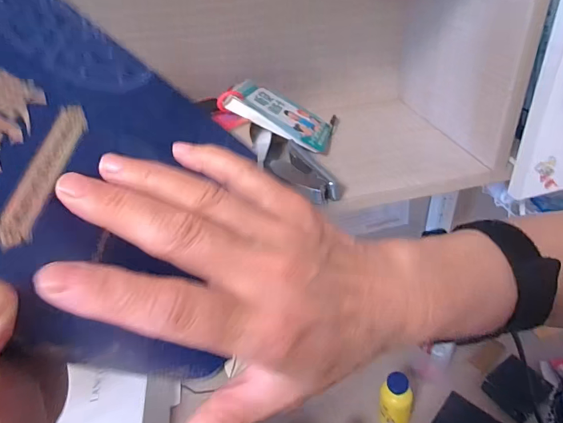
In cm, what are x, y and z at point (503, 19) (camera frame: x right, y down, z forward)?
(22.9, -19.7, 37.6)

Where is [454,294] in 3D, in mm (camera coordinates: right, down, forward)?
(88, 42, 188)

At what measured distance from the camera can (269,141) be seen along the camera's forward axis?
0.499 m

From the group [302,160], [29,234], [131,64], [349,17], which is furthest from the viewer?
[349,17]

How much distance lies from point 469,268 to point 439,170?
276mm

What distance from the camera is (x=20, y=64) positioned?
16.7 cm

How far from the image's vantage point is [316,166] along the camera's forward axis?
0.446 metres

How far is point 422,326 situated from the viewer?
0.605 ft

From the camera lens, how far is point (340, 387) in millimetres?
757

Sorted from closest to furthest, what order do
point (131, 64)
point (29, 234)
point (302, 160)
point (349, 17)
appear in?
1. point (29, 234)
2. point (131, 64)
3. point (302, 160)
4. point (349, 17)

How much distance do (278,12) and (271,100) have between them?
0.477 feet

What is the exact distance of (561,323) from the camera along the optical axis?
23.7cm

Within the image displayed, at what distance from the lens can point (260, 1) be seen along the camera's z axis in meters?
0.555

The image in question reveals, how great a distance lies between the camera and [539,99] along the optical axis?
0.358 metres

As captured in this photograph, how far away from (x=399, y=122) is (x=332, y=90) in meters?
0.130

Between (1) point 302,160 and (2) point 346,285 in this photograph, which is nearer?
(2) point 346,285

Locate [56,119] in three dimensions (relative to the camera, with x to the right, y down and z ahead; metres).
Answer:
(-0.100, -0.041, 0.172)

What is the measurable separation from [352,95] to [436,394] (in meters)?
0.606

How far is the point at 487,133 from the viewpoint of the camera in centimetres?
43.2

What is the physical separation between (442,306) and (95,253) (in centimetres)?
16.4

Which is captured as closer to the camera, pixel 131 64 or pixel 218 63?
pixel 131 64

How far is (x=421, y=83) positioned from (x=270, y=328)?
0.539 meters

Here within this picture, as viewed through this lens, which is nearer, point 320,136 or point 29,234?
point 29,234
